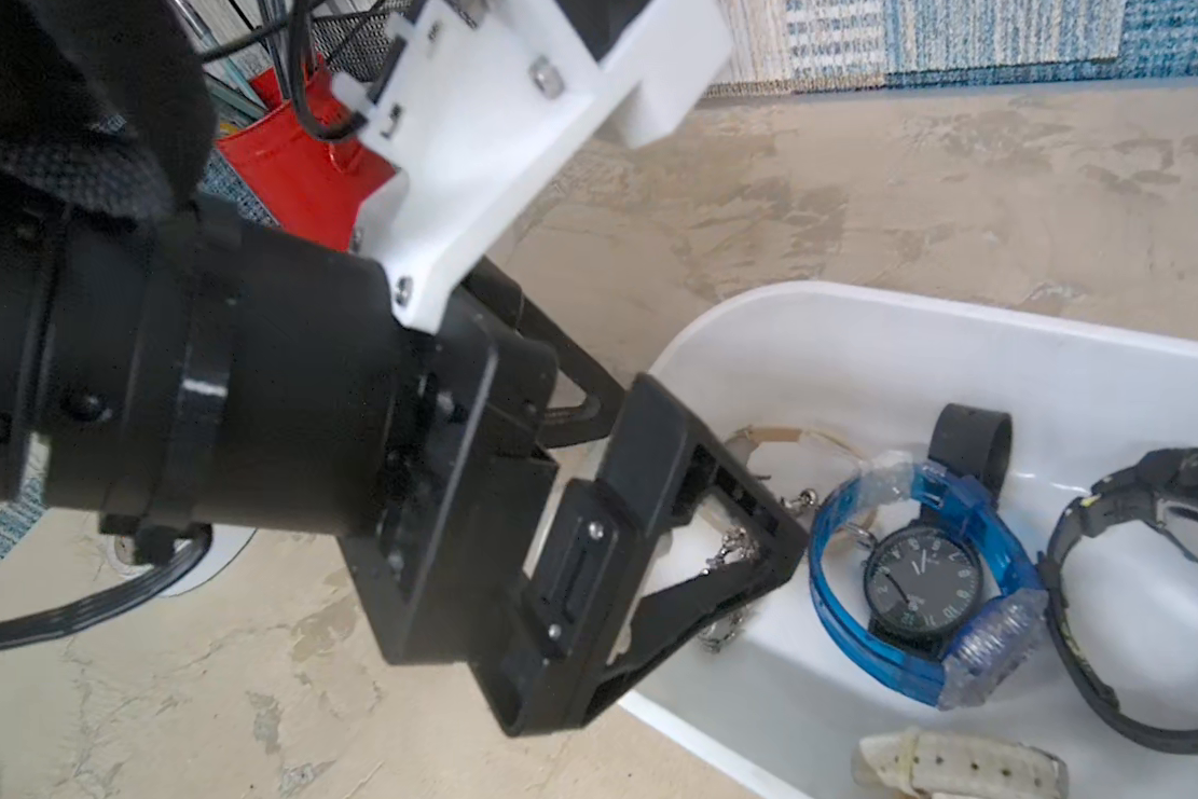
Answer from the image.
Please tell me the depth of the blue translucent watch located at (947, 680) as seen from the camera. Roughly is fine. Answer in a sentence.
I'd estimate 0.22 metres.
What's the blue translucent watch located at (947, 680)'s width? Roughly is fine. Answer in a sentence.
My estimate is 0.08 metres.
